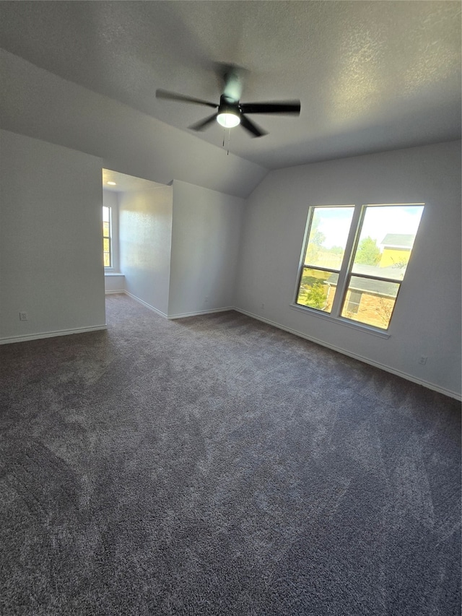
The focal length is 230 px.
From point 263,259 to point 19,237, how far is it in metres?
3.78

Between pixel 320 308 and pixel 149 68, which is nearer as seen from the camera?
pixel 149 68

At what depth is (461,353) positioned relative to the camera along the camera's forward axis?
275 centimetres

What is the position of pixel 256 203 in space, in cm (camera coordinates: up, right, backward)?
(213, 52, -470)

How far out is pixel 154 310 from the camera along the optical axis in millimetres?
4781

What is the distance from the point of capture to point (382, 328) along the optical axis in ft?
11.1

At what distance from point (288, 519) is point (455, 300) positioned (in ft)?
9.84

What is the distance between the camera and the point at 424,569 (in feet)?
4.11

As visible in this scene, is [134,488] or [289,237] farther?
[289,237]

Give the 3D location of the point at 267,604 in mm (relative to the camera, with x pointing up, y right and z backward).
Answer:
(-1365, 168, -1063)

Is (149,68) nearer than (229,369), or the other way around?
(149,68)

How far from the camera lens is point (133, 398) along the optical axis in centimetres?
228

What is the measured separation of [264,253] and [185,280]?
1.67m

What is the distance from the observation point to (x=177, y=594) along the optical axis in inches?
41.8

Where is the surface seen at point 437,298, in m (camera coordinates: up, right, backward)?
(0.12, 2.56, -2.86)

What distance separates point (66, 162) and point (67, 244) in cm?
103

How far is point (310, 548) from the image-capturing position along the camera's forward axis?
4.23ft

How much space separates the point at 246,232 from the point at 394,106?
3.09m

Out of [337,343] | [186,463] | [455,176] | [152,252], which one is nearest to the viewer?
[186,463]

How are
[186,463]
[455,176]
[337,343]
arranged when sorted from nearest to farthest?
1. [186,463]
2. [455,176]
3. [337,343]

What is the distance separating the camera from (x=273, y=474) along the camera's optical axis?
5.55 feet

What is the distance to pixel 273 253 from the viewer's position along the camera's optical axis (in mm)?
4539

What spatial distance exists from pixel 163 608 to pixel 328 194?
4462 mm
